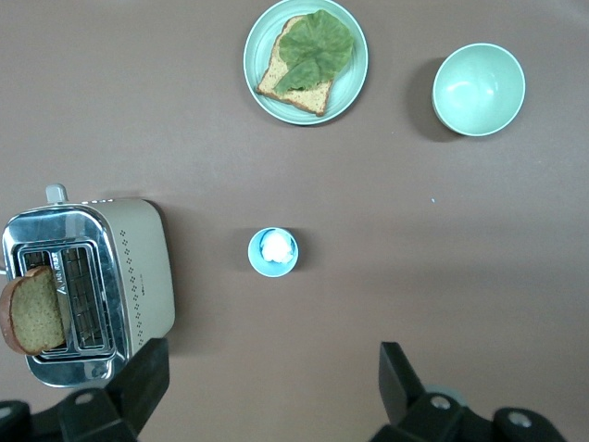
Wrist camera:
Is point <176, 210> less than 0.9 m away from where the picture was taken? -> Yes.
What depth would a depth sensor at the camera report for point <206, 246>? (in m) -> 0.638
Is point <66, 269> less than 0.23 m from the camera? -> No.
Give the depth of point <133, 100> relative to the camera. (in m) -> 0.619
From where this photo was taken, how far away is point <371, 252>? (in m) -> 0.620
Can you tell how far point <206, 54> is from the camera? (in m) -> 0.603
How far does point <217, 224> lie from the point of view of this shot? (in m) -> 0.633
